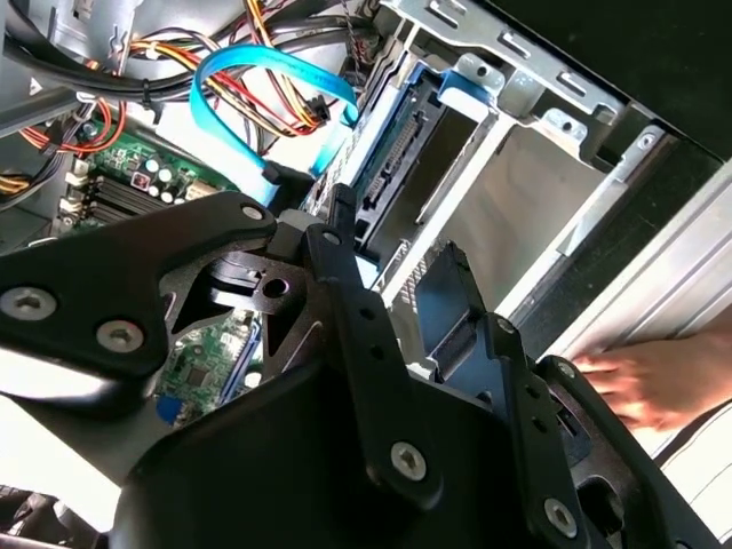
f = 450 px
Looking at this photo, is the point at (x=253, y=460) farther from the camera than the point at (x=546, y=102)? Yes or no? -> no
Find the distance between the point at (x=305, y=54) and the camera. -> It's 11 inches away.
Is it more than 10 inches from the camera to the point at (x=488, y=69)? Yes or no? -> no
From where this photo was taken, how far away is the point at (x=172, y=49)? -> Estimated at 9 inches.
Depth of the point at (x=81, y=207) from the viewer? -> Approximately 12 inches.
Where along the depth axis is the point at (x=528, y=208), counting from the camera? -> Its depth is about 9 inches.
